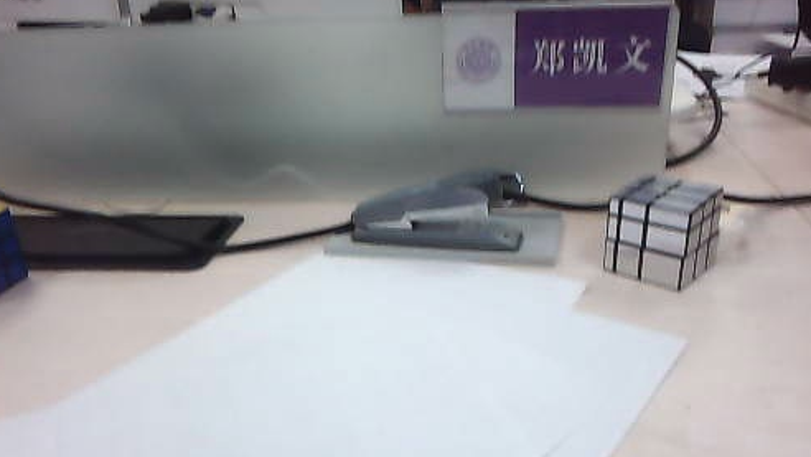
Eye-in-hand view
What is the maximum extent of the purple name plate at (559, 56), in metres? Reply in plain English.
In real life, the purple name plate at (559, 56) is about 0.183 m long.
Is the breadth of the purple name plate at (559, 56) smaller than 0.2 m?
Yes
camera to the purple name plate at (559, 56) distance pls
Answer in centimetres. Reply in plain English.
The distance between the lens and the purple name plate at (559, 56) is 60.5 cm.
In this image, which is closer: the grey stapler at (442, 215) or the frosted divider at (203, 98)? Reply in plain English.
Out of the grey stapler at (442, 215) and the frosted divider at (203, 98), closest to the camera is the grey stapler.
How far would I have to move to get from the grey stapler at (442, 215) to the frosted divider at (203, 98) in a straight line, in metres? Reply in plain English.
The frosted divider at (203, 98) lies at a distance from the grey stapler at (442, 215) of about 0.258 m.
